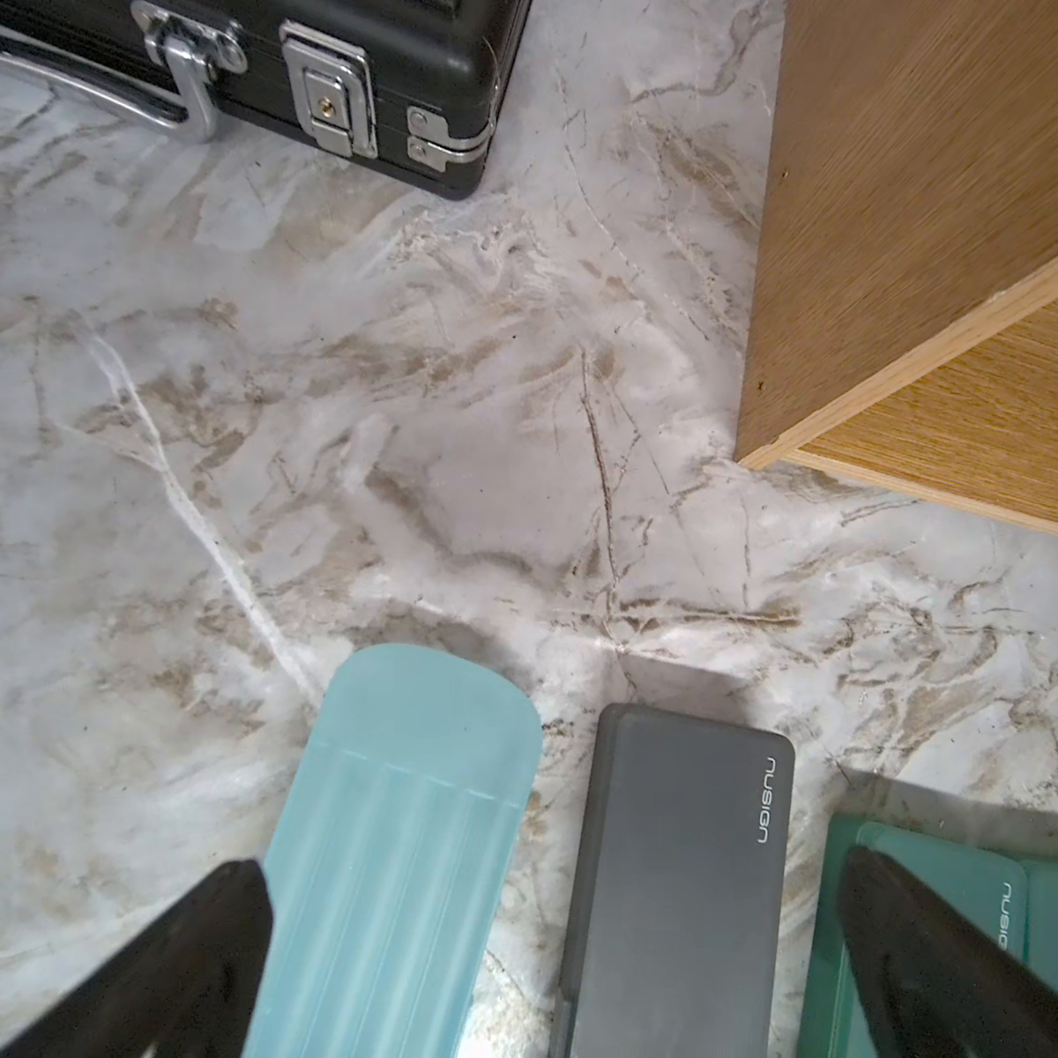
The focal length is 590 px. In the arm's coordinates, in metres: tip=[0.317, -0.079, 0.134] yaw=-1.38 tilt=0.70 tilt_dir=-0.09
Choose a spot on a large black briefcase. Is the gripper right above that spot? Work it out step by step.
Large black briefcase: pixel (373, 78)
Where the gripper would land: (483, 776)
Offset right in the image: about -0.044 m
Offset up in the image: about 0.212 m
Image right, in the arm's axes = (cos(yaw), sin(yaw)) = (cos(-1.38), sin(-1.38)) = (0.190, -0.982)
Image up, in the arm's axes = (-sin(yaw), cos(yaw)) = (0.982, 0.190)
Move = offset right * image right + offset up * image up = -0.044 * (0.190, -0.982) + 0.212 * (0.982, 0.190) = (0.200, 0.083) m
Target = tip + move = (0.317, -0.079) + (0.200, 0.083) = (0.517, 0.004) m
Length of the move = sqrt(0.200^2 + 0.083^2) = 0.217 m
Lined up (within 0.02 m)? 0.217 >= 0.02, so no
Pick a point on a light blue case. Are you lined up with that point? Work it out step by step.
Light blue case: pixel (402, 813)
Where the gripper would land: (483, 776)
Offset right in the image: about -0.026 m
Offset up in the image: about -0.010 m
Image right, in the arm's axes = (cos(yaw), sin(yaw)) = (cos(-1.38), sin(-1.38)) = (0.190, -0.982)
Image up, in the arm's axes = (-sin(yaw), cos(yaw)) = (0.982, 0.190)
Move = offset right * image right + offset up * image up = -0.026 * (0.190, -0.982) + (-0.010) * (0.982, 0.190) = (-0.015, 0.024) m
Target = tip + move = (0.317, -0.079) + (-0.015, 0.024) = (0.302, -0.055) m
Length of the move = sqrt((-0.015)^2 + 0.024^2) = 0.028 m
Lined up (within 0.02 m)? 0.028 >= 0.02, so no
